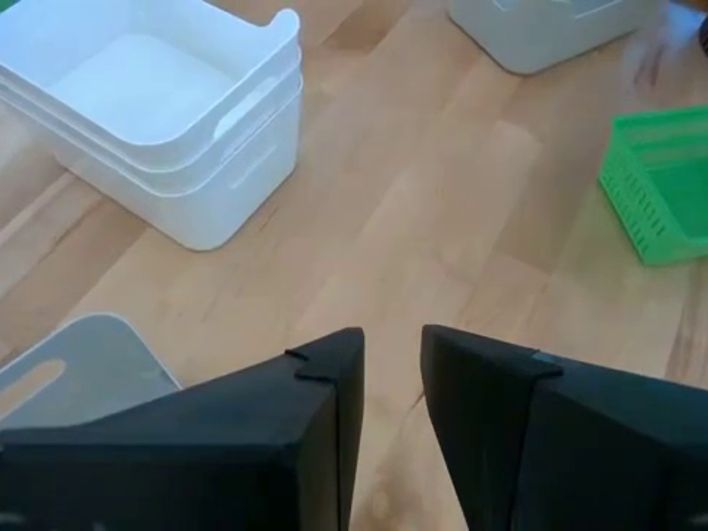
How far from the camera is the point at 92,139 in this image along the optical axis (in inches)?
11.28

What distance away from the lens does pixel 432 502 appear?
30.3 centimetres

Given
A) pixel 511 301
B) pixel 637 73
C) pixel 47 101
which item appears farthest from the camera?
pixel 637 73

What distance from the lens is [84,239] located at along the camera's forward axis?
1.212 feet

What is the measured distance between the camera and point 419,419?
0.328m

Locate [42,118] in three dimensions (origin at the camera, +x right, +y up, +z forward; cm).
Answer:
(-21.3, 10.0, 31.8)

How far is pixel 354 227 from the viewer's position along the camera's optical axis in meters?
0.399

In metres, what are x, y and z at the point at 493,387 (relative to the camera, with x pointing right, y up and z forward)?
(0.022, -0.019, 0.075)

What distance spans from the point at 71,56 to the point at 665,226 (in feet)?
1.569

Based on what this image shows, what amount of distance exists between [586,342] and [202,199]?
0.302 meters

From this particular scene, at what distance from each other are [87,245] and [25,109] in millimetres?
104

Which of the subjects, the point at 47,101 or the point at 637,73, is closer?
the point at 47,101

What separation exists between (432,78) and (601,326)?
0.294 meters

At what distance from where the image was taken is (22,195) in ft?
1.253

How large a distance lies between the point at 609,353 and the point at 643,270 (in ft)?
0.293

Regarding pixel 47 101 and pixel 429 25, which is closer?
pixel 47 101

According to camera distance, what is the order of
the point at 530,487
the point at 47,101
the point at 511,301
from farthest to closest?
the point at 511,301 → the point at 47,101 → the point at 530,487

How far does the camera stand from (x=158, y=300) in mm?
349

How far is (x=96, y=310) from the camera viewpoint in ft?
1.119

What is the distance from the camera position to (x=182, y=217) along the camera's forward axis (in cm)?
32.6

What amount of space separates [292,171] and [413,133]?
0.125 metres

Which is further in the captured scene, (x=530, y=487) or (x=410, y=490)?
(x=410, y=490)

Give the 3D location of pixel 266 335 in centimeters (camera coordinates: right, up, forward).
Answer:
(-6.4, -5.1, 34.6)
